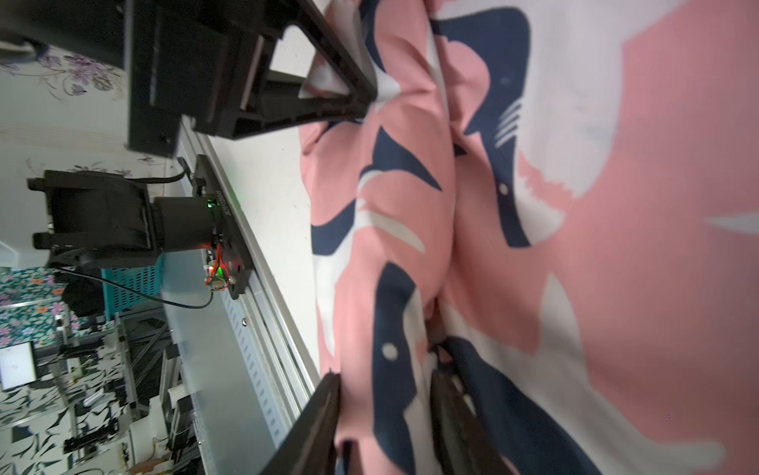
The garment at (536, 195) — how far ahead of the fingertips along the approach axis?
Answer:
0.034 m forward.
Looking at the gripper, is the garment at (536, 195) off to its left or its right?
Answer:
Should be right.
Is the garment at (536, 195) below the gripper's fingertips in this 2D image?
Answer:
No.
